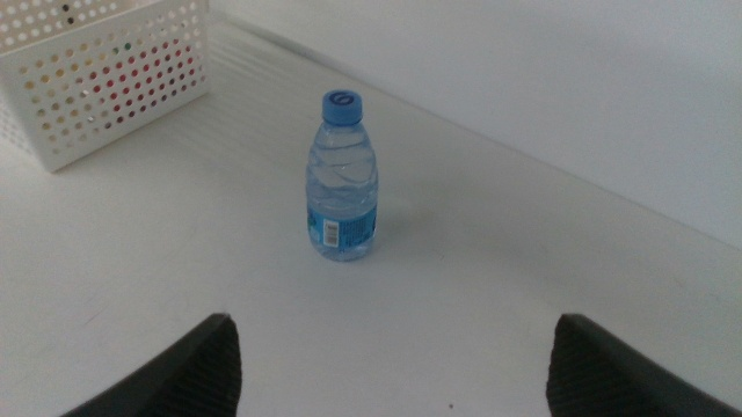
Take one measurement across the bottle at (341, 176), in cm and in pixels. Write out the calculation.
Real size ~ 6.0 cm
Opposite edges: (306, 176), (377, 176)
Size in the image = 377 - 306 = 71 px
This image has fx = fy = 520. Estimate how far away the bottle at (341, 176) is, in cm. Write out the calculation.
Distance = focal length * real size / size in the image = 520 * 6.0 / 71 = 43.9 cm
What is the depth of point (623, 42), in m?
0.517
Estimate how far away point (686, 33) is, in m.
0.479
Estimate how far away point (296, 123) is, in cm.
66.9
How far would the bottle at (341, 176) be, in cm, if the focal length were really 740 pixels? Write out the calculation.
Distance = focal length * real size / size in the image = 740 * 6.0 / 71 = 62.5 cm
